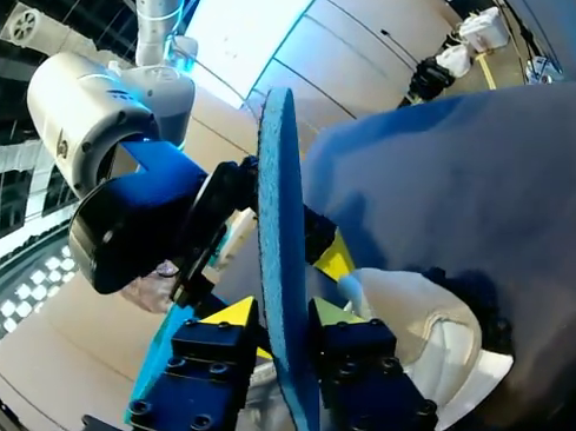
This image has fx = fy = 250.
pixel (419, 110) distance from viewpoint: 35.6 centimetres
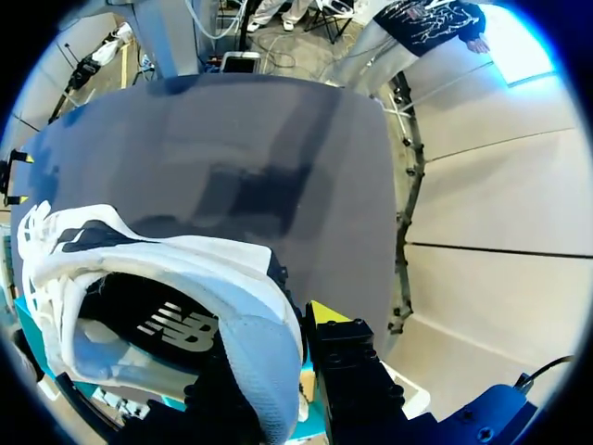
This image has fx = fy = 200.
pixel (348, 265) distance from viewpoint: 45.5 centimetres
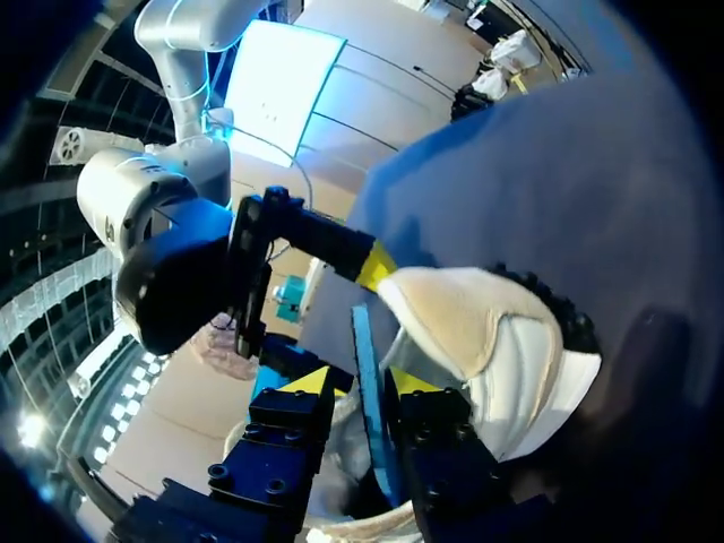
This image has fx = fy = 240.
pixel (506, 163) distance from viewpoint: 20.0 centimetres
